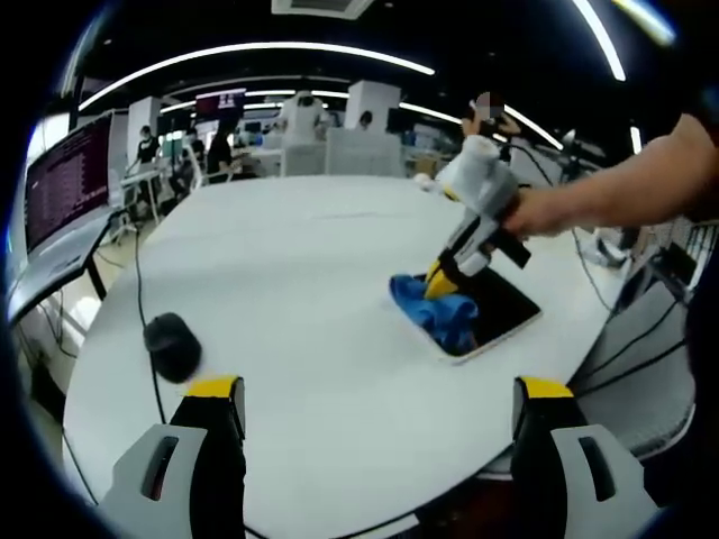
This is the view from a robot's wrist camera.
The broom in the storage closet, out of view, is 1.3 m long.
> Given the surface at [424, 347] and the black mouse at [172, 343], return the one farther from the camera.
The surface at [424, 347].
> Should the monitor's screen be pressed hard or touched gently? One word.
Gently
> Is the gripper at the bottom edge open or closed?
It is open, with its two jaws wide apart.
> Depth-wise, which is further back, the blue cleaning cloth at [440, 311] or the white table at [292, 257]?
The white table.
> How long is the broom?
The broom is 1.3 m long.
> Give me the range from the camera to the surface at [320, 392].
19.4 cm.
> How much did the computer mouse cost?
I can't tell its price from the photo.
